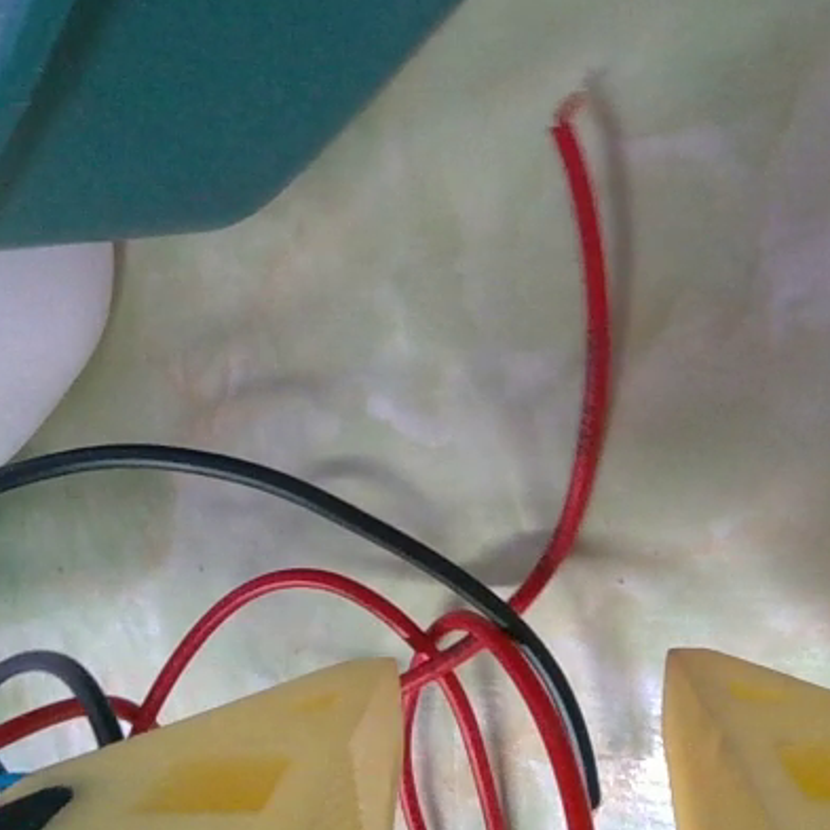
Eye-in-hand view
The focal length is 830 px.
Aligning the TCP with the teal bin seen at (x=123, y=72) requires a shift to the left.
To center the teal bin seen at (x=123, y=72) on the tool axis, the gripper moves 4.6 centimeters to the left and 6.4 centimeters up.
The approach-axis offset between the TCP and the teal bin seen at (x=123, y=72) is 2.7 centimeters.
